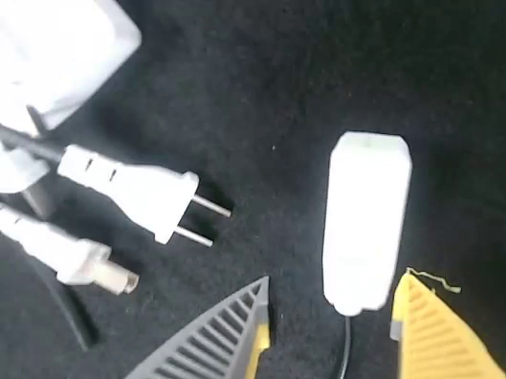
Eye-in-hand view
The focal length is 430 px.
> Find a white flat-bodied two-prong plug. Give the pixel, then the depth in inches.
(135, 191), 5 inches
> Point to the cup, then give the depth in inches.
not in the image
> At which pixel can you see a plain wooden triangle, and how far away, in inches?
not in frame
